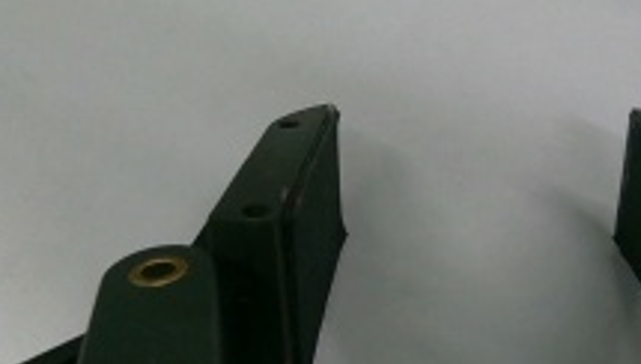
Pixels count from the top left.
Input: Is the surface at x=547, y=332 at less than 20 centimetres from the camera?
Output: yes
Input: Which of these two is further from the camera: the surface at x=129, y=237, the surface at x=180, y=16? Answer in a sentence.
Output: Between the surface at x=129, y=237 and the surface at x=180, y=16, the object deeper in the scene is the surface at x=180, y=16.
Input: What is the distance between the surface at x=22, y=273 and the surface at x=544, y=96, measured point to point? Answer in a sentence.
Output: The estimated distance from the surface at x=544, y=96 to the surface at x=22, y=273 is 9.2 centimetres.
